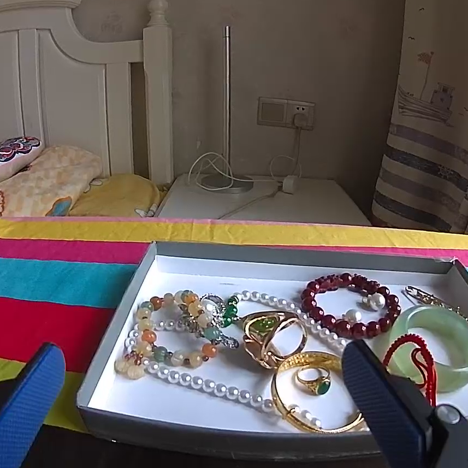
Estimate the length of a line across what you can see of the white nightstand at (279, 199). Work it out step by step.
Physical span ≈ 51.3 cm
Opposite edges: (166, 195), (354, 202)
Span in pixels = √((354 - 166)² + (202 - 195)²) = 188 px
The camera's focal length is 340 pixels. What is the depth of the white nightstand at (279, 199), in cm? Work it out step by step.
Distance from the camera = focal length · physical span / span in pixels = 340 · 51.3 / 188 = 92.8 cm
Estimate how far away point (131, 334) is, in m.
0.22
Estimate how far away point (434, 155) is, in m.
0.63
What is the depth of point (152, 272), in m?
0.28
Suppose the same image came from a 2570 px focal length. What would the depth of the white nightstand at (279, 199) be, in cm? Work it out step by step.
Distance from the camera = focal length · physical span / span in pixels = 2570 · 51.3 / 188 = 701.3 cm
